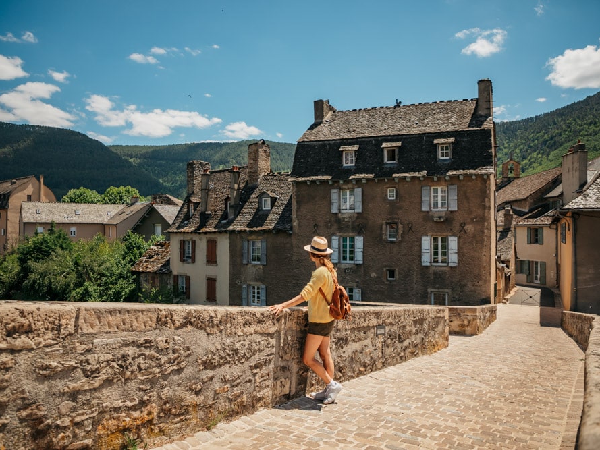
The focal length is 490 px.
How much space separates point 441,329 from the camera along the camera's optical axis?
38.3 feet

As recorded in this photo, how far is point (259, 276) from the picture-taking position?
29.3 meters

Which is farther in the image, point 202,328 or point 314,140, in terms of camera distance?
point 314,140

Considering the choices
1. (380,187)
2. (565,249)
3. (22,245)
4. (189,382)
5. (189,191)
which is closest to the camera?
(189,382)

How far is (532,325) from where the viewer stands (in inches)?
791

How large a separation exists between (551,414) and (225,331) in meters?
3.95

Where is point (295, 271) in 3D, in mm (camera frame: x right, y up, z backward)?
(-270, -2673, -28051)

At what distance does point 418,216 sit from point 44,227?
5182 centimetres

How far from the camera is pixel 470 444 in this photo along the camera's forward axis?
4.49m

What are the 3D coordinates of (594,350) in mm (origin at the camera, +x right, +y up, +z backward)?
(3210, -1369, -5299)

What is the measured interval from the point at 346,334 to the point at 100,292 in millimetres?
31409

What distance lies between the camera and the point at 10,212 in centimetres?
6529

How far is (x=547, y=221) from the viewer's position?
39632mm

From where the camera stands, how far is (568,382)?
25.7 feet

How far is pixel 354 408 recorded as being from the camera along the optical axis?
18.2 feet

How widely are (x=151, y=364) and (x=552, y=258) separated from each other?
41598mm

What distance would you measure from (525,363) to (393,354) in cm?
300

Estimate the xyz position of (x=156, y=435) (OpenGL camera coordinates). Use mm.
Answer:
(-1171, -1724, -4009)

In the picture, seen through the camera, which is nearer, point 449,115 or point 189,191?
point 449,115

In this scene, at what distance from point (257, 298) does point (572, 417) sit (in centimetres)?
2484

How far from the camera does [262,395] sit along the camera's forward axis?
5.23 meters

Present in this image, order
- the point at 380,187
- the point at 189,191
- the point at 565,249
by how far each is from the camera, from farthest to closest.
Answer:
1. the point at 189,191
2. the point at 380,187
3. the point at 565,249

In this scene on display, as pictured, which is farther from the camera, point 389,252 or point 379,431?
point 389,252
